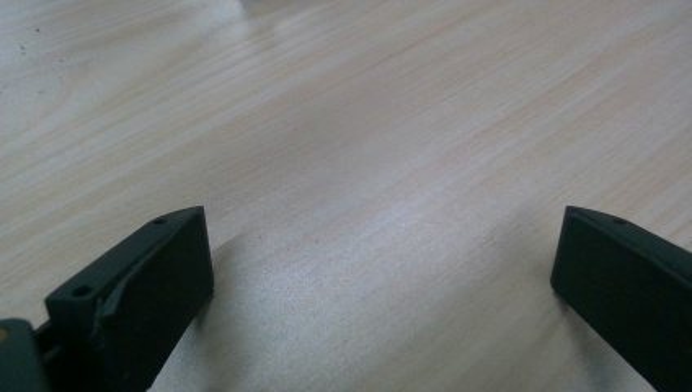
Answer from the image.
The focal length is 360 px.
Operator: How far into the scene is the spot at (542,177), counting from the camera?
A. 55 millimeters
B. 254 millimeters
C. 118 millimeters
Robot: C
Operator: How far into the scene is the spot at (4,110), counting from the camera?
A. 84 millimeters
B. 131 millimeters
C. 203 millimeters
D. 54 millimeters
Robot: B
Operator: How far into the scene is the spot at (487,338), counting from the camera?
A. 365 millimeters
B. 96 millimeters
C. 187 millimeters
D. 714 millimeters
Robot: B
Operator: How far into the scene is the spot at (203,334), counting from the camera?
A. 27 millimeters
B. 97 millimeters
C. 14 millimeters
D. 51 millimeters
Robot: B
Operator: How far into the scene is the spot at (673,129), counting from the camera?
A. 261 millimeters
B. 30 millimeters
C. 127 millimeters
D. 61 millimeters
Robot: C
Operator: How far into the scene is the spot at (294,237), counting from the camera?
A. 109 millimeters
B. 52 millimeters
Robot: A
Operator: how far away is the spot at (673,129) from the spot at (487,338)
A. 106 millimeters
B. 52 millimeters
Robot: A
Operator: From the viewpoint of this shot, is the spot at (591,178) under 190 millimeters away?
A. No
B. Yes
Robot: B
